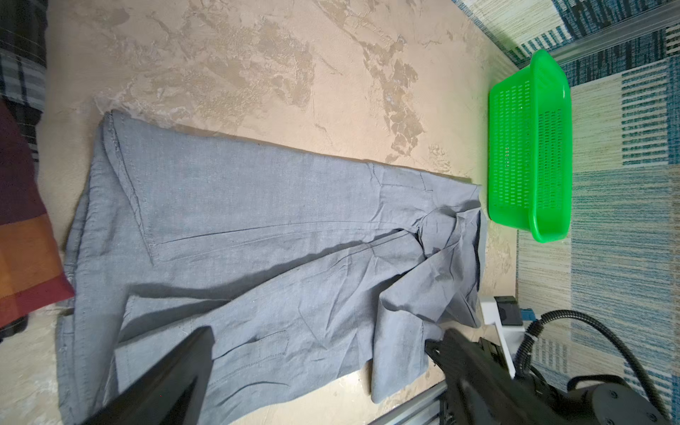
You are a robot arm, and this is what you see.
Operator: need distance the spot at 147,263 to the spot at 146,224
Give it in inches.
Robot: About 1.2 in, straight-line.
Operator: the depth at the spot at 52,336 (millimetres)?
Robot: Close to 176 mm.
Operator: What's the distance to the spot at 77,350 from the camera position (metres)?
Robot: That's 0.181 m.
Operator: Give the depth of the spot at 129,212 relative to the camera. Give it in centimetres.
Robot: Its depth is about 19.6 cm.
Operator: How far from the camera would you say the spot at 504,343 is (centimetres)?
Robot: Somewhere near 31.9 cm.
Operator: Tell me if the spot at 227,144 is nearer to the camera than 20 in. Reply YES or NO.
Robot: YES
